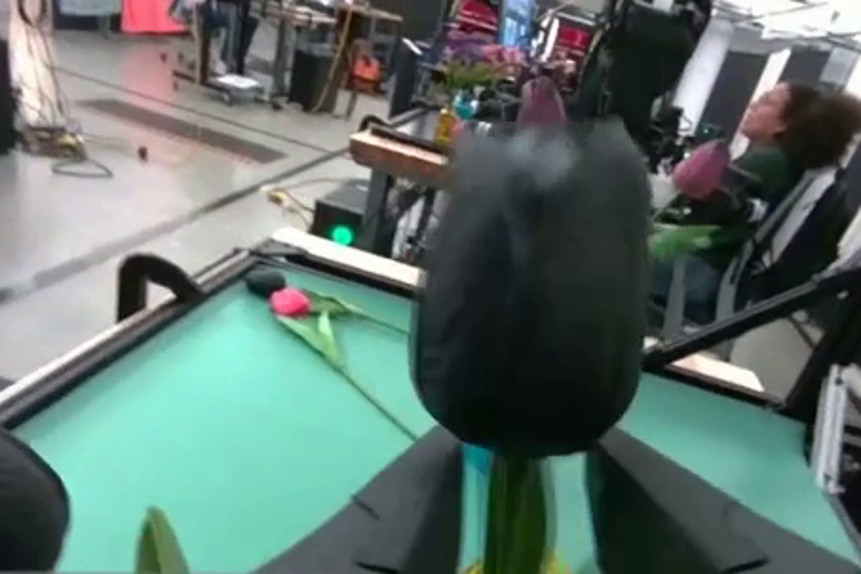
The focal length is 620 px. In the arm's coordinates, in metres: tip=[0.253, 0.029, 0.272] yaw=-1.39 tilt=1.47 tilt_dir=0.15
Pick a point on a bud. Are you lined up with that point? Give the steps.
Bud: pixel (527, 286)
Spot straight below the gripper: (532, 454)
Error right in the picture: about -0.011 m
Error up in the picture: about -0.006 m, after correcting for the viewing angle (in raw pixels, the point is above the landing spot)
Picture right, in the arm's axes = (cos(yaw), sin(yaw)) = (cos(-1.39), sin(-1.39)) = (0.180, -0.984)
Picture up, in the arm's axes = (-sin(yaw), cos(yaw)) = (0.984, 0.180)
Move = error right * picture right + error up * picture up = -0.011 * (0.180, -0.984) + (-0.006) * (0.984, 0.180) = (-0.008, 0.010) m
Target = tip + move = (0.253, 0.029) + (-0.008, 0.010) = (0.245, 0.039) m
Distance to move = sqrt((-0.008)^2 + 0.010^2) = 0.013 m
Lined up (within 0.02 m)? 0.013 < 0.02, so yes
